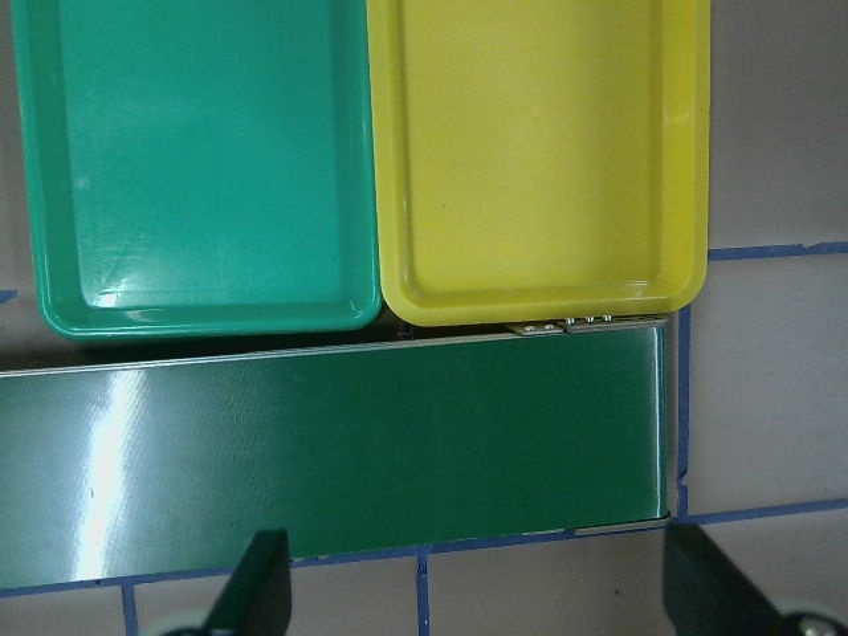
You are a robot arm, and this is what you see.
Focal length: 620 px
[request] Distance between end-effector fingertips and the green tray at (199, 131)?
[reply] 408 mm.
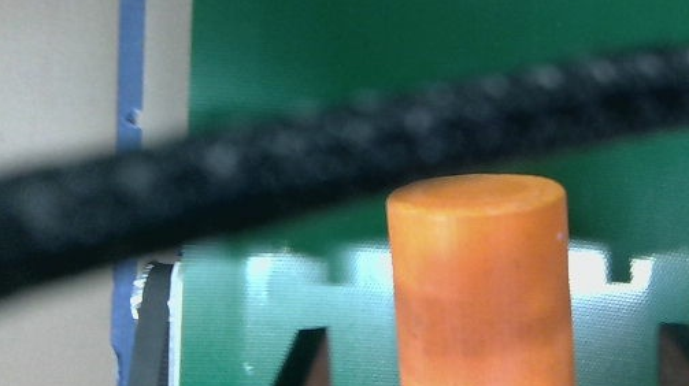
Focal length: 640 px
[request] Distance between end-effector fingertips and the orange cylinder at (478, 241)?
[reply] 41 mm.
